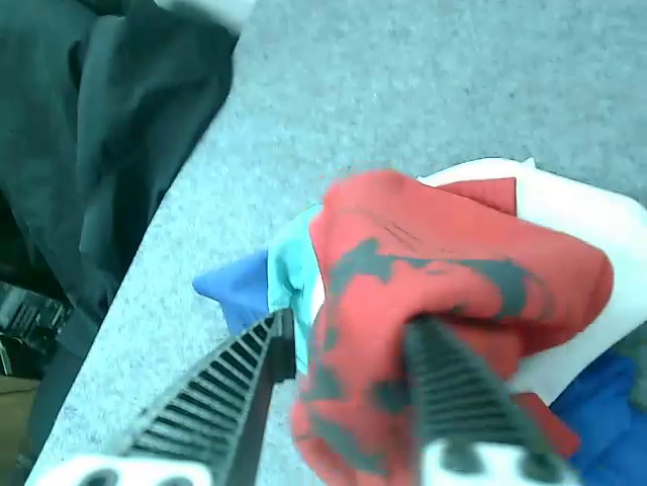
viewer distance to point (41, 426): 75.3 centimetres
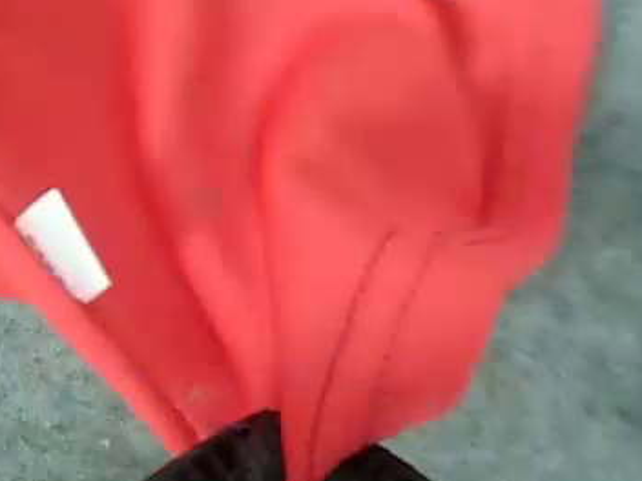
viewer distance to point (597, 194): 20.0 centimetres
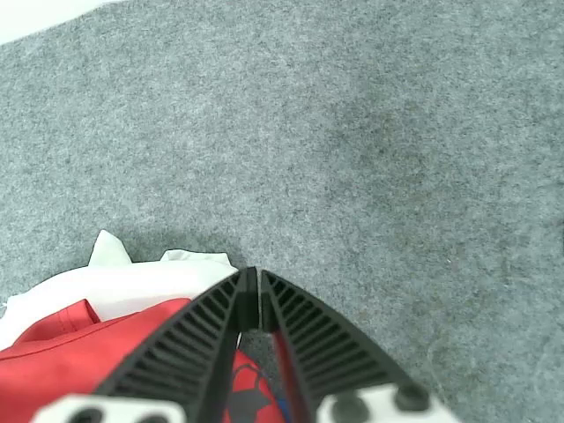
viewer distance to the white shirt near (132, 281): 25.4 centimetres
